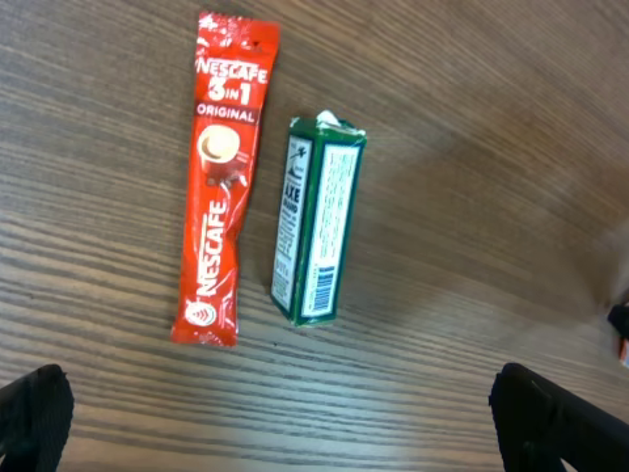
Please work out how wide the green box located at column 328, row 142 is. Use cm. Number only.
3

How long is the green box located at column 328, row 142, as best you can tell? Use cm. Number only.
10

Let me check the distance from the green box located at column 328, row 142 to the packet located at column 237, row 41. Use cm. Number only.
6

